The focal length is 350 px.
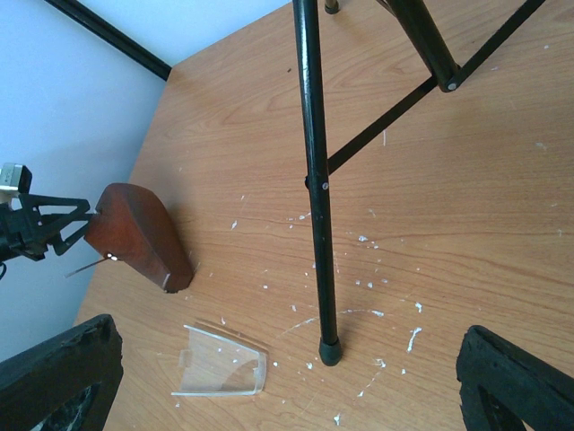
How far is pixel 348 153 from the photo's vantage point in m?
0.24

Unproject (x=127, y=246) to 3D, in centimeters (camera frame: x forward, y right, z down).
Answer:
(49.0, -22.3, 4.6)

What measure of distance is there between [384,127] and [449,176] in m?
0.07

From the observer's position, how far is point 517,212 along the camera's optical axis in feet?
0.80

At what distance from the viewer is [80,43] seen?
762 millimetres

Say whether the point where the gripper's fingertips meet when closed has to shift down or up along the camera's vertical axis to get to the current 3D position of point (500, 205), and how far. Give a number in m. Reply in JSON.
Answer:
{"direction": "up", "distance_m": 0.039}

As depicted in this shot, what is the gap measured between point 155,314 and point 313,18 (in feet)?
1.51

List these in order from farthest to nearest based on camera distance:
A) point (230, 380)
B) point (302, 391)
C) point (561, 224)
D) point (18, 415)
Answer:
point (230, 380), point (302, 391), point (561, 224), point (18, 415)

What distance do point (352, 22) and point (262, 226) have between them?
0.28 meters

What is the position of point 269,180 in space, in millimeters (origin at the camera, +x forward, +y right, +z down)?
(441, -21, -42)

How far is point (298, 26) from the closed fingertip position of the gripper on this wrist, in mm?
158

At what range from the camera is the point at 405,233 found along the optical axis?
0.29 m

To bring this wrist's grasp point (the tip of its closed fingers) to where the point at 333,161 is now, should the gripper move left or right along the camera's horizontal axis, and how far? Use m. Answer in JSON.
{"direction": "right", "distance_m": 0.030}

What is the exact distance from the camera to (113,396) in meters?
0.09

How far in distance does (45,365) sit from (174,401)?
41.1cm

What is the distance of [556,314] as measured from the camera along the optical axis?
211 millimetres

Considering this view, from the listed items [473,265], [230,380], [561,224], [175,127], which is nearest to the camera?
[561,224]

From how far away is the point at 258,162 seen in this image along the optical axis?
46.7 cm

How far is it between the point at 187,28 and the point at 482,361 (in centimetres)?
78.6

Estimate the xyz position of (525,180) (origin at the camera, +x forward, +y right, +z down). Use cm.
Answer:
(24.7, 17.0, -2.3)

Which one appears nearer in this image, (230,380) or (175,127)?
(230,380)

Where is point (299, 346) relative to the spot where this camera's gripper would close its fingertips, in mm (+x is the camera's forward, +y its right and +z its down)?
(231, 10, 91)

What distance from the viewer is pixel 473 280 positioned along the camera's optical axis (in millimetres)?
247

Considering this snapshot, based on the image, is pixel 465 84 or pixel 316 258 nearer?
pixel 316 258

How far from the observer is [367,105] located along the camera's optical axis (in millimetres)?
374

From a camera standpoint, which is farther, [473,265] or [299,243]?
[299,243]

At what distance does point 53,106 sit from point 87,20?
203mm
